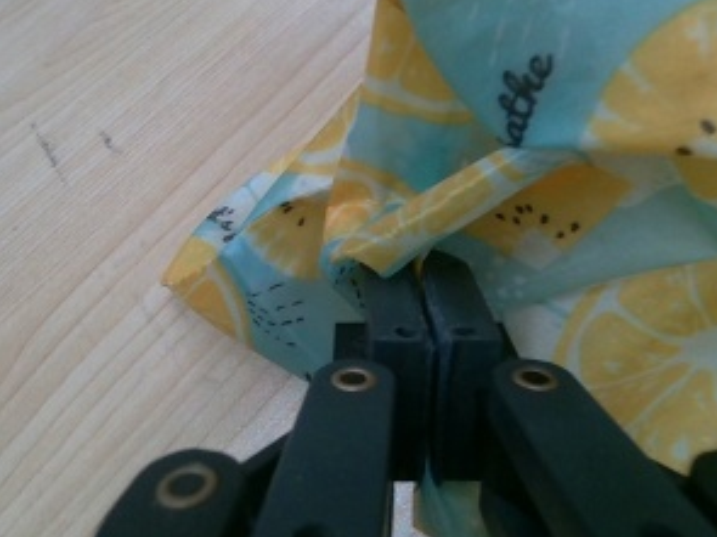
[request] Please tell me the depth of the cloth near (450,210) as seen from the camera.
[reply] Around 3.4 inches.
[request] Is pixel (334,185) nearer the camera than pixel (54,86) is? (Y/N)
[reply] Y.
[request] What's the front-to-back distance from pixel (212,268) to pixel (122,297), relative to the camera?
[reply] Around 1.2 inches.
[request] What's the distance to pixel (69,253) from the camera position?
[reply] Around 6.7 inches.
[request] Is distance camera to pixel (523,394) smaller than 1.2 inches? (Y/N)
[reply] N.
